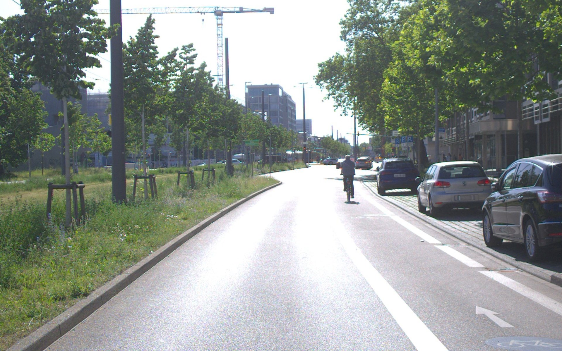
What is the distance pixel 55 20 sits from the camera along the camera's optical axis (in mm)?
18768

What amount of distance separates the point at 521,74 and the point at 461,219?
514 centimetres

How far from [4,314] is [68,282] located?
229cm

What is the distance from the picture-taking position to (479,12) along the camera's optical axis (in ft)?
96.2

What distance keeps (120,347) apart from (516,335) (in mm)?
3551

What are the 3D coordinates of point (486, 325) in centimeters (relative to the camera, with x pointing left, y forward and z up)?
(-201, 974, -148)

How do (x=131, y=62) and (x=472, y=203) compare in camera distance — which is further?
(x=131, y=62)

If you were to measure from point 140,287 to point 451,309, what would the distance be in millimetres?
3864

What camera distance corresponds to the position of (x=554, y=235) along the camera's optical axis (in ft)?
49.3

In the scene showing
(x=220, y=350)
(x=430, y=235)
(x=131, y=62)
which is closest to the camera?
(x=220, y=350)

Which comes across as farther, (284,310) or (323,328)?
(284,310)

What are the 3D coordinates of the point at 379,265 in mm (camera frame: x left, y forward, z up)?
(-1540, 15382, -1421)

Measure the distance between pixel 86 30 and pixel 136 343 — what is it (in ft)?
38.4

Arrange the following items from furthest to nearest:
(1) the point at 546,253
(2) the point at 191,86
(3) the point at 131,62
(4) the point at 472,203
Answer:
(2) the point at 191,86 > (3) the point at 131,62 > (4) the point at 472,203 > (1) the point at 546,253

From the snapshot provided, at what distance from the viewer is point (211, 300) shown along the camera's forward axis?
36.9 feet

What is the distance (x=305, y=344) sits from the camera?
862cm

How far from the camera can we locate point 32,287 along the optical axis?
11.1 m

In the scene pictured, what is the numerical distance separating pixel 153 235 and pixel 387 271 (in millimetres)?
5171

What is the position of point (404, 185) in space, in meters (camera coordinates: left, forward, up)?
(-5.69, 45.41, -0.58)

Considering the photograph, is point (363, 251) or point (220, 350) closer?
point (220, 350)

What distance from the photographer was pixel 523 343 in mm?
8722

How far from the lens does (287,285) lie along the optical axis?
499 inches

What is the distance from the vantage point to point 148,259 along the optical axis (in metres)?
14.7
